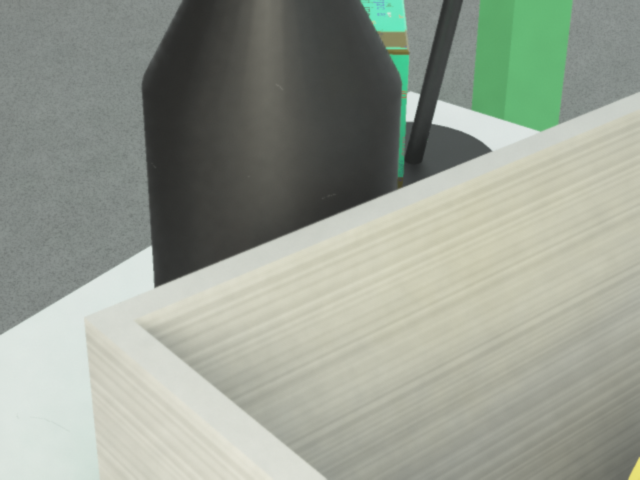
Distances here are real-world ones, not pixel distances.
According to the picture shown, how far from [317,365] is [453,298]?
0.058 m

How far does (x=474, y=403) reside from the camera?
1.518ft

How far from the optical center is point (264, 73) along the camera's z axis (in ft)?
1.327

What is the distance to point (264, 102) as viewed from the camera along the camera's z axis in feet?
1.329

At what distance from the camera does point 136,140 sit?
2551 millimetres

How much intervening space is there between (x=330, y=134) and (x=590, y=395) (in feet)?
0.573

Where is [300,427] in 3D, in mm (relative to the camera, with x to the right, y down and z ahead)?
(-6, 58, 404)

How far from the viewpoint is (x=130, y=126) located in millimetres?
2604

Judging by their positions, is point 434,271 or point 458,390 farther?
point 458,390

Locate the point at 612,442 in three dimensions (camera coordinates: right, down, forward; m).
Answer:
(0.121, 0.084, 0.544)

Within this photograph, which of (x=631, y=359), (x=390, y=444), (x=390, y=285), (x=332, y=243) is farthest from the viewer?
(x=631, y=359)

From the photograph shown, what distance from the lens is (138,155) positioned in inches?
98.32

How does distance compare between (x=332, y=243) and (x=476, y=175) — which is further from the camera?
(x=476, y=175)

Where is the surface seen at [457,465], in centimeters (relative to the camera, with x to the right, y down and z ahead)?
(5.0, 8.1, 47.2)

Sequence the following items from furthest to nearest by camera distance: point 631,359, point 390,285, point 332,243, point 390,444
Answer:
point 631,359 > point 390,444 > point 390,285 > point 332,243

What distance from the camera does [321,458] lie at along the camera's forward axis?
0.418 metres

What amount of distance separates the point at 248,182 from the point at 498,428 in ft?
0.461

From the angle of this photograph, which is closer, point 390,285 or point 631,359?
point 390,285

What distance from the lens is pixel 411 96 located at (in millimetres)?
985

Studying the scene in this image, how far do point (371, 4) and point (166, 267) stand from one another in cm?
15.0

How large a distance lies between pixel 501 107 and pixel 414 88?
50.7 centimetres

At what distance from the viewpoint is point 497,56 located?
2.252 metres

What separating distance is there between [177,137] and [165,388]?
0.123 m
